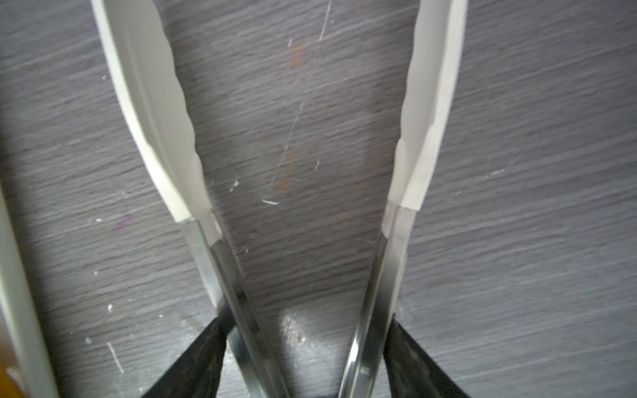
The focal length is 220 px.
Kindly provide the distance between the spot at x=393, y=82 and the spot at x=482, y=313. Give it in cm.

Close to 10.5 centimetres.

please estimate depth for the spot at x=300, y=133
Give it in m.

Its depth is about 0.098 metres.

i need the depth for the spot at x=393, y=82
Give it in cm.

9.4 centimetres from the camera.

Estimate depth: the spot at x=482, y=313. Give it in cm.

It's roughly 10.1 centimetres from the lens.

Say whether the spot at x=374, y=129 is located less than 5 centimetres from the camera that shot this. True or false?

false

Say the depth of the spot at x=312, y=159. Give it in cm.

Roughly 9.9 centimetres from the viewpoint.

